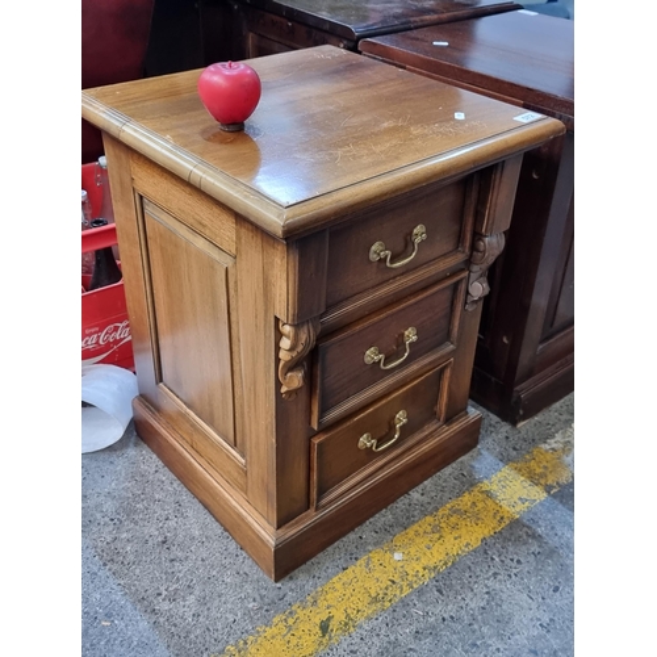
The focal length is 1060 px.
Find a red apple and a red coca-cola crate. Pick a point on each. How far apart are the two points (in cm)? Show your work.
Red apple: at (230, 92), depth ≈ 119.0 cm
Red coca-cola crate: at (103, 300), depth ≈ 166.1 cm
Gap in the image plane ≈ 32.7 cm
Depth gap = 166.1 - 119.0 = 47.1 cm
Straight-line distance = √(gap in the image plane² + depth gap²) = √(32.7² + 47.1²) = 57.3 cm
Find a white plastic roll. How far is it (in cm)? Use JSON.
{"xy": [105, 405], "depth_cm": 161.9}
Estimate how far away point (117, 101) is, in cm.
129.8
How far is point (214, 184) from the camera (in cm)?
115.0
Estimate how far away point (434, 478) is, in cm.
158.9
